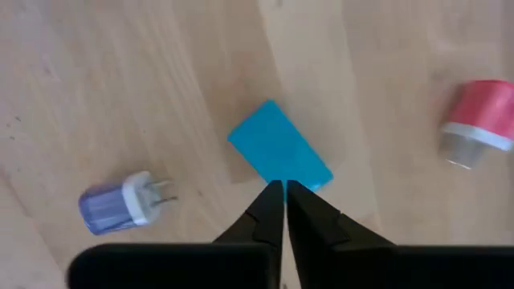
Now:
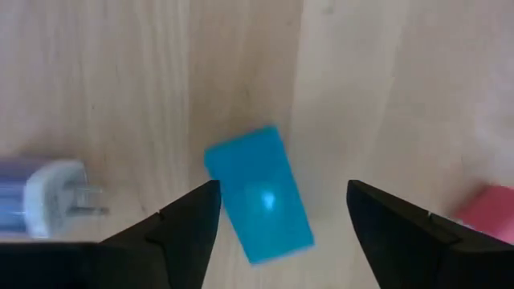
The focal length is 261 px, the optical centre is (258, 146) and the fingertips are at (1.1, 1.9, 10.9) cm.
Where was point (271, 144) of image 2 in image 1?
[273, 113]
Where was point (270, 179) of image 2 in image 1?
[280, 136]
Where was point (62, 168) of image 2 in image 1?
[138, 176]
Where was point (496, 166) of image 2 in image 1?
[466, 66]
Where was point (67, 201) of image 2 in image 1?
[148, 198]
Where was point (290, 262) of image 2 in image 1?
[320, 193]
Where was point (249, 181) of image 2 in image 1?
[267, 145]
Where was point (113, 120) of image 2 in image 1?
[159, 135]
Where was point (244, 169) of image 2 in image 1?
[259, 135]
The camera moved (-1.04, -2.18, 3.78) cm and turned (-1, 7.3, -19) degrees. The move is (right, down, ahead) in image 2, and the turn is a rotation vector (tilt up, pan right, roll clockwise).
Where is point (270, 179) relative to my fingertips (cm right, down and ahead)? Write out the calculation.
Match in image 1: (280, 136)
Lens distortion: small
Without the rotation = (280, 136) rotated by (1, -7.3, 19) degrees = (250, 134)
Parallax in y = 134 - 179 = -45 px
Pixels from centre = 134 - 146 = -12 px
Depth = (focal length × move down - pixels from centre × move ahead) / parallax = (261 × (-2.18) - (-12) × 3.78) / (-45) = (-568.98 - (-45.36)) / (-45) = -523.62 / (-45) = 11.6 cm
Right of the camera = (x - centre x) × depth / focal length = (270 - 258) × 11.6 / 261 = 0.5 cm
Down from the camera = (y - centre y) × depth / focal length = (179 - 146) × 11.6 / 261 = 1.5 cm
Offset = (right, down, depth) - fingertips = (0.5, 1.5, 11.6) - (1.1, 1.9, 10.9) = (-0.6, -0.4, 0.7) cm
Between the fingers? maybe
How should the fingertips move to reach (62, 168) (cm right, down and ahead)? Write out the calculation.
Match in image 1: (138, 176)
Lens distortion: small
Without the rotation = (138, 176) rotated by (1, -7.3, 19) degrees = (93, 124)
Parallax in y = 124 - 168 = -44 px
Pixels from centre = 124 - 146 = -22 px
Depth = (focal length × move down - pixels from centre × move ahead) / parallax = (261 × (-2.18) - (-22) × 3.78) / (-44) = (-568.98 - (-83.16)) / (-44) = -485.82 / (-44) = 11.0 cm
Right of the camera = (x - centre x) × depth / focal length = (62 - 258) × 11.0 / 261 = -8.3 cm
Down from the camera = (y - centre y) × depth / focal length = (168 - 146) × 11.0 / 261 = 0.9 cm
Offset = (right, down, depth) - fingertips = (-8.3, 0.9, 11.0) - (1.1, 1.9, 10.9) = (-9.4, -1.0, 0.1) cm
Between the fingers? no
